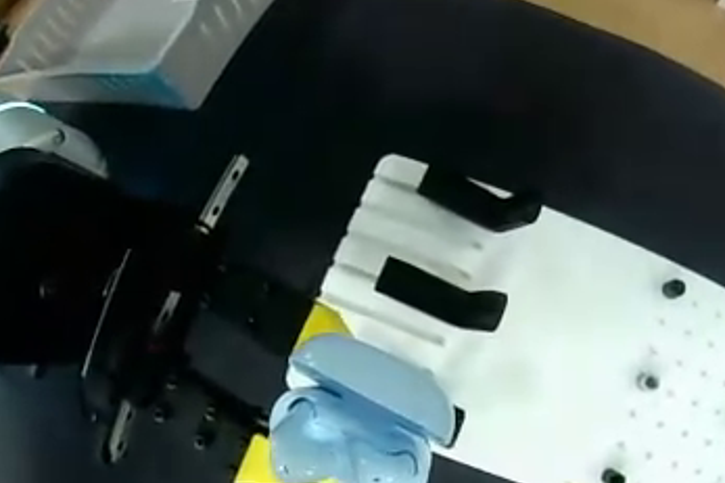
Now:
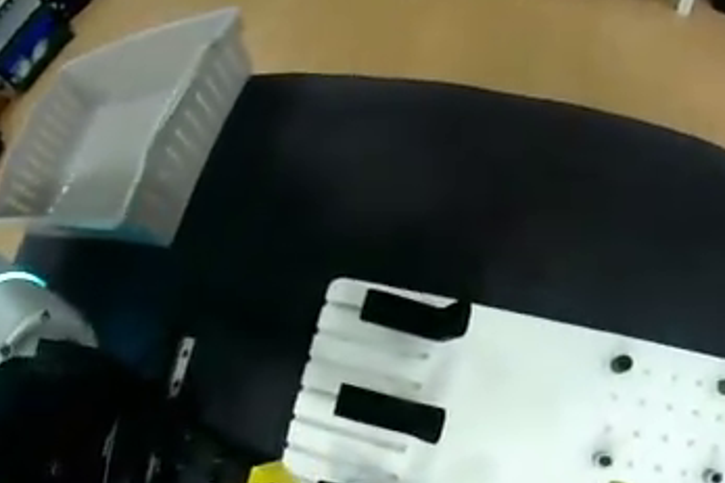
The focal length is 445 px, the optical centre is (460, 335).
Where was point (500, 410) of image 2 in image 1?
[550, 314]
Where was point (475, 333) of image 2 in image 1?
[539, 226]
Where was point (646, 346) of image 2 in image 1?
[696, 278]
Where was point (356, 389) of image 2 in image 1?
[403, 265]
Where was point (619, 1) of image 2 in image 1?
out of view
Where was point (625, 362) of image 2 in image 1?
[678, 288]
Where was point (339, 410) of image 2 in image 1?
[381, 286]
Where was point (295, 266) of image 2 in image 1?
[341, 141]
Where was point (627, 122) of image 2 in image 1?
[692, 72]
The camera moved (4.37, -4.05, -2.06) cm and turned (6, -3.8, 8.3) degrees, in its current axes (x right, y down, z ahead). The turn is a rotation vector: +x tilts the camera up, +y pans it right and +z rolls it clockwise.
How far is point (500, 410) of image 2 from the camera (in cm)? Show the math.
In image 1: (550, 314)
Lens distortion: small
Without the rotation = (550, 314) rotated by (-6, 3.8, -8.3) degrees = (580, 345)
Shift in x = 580 - 500 = 80 px
Pixels from centre = 580 - 460 = 120 px
Depth = (focal length * move right - pixels from centre * move ahead) / shift = (445 * 4.37 - 120 * (-2.06)) / 80 = (1944.65 - (-247.2)) / 80 = 2191.85 / 80 = 27.4 cm
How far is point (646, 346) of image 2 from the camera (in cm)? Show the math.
In image 1: (696, 278)
Lens distortion: too large to triangulate
Estimated depth ~ 27.1 cm
